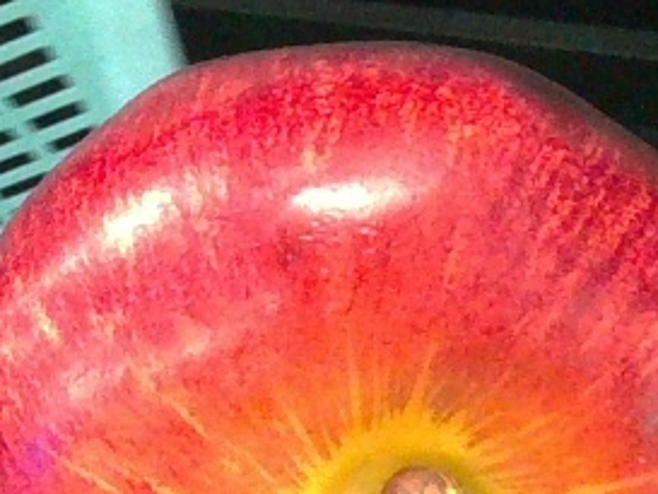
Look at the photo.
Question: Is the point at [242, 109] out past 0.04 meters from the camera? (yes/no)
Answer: Yes.

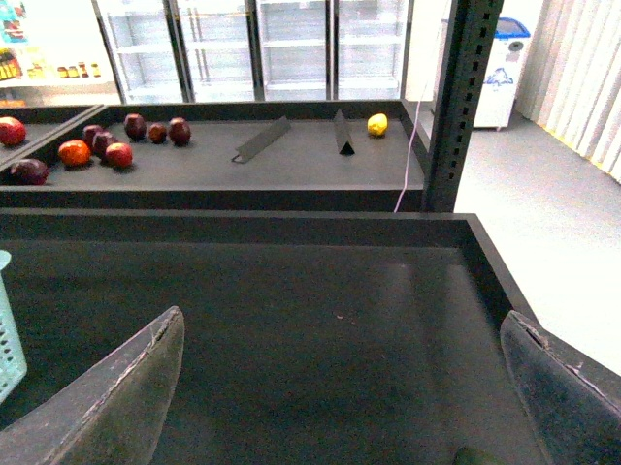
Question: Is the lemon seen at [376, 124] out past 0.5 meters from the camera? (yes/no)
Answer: Yes.

